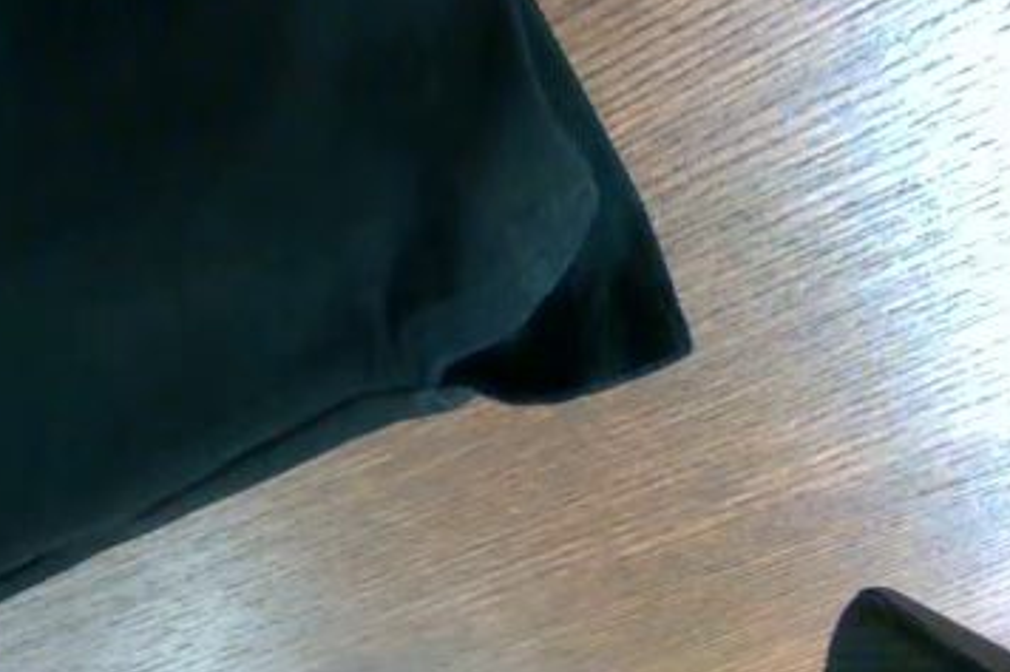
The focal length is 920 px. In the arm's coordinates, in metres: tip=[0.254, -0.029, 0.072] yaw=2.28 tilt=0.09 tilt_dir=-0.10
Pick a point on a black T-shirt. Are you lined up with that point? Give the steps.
Black T-shirt: pixel (63, 180)
Spot straight below the gripper: (431, 285)
Offset right in the image ≈ -0.066 m
Offset up in the image ≈ 0.017 m
Image right, in the arm's axes = (cos(yaw), sin(yaw)) = (cos(2.28), sin(2.28)) = (-0.651, 0.759)
Image up, in the arm's axes = (-sin(yaw), cos(yaw)) = (-0.759, -0.651)
Move = offset right · image right + offset up · image up = -0.066 · (-0.651, 0.759) + 0.017 · (-0.759, -0.651) = (0.030, -0.061) m
Goal = tip + move = (0.254, -0.029) + (0.030, -0.061) = (0.284, -0.090) m
Distance to move = √(0.030² + (-0.061)²) = 0.068 m
Lined up (within 0.02 m)? 0.068 ≥ 0.02, so no
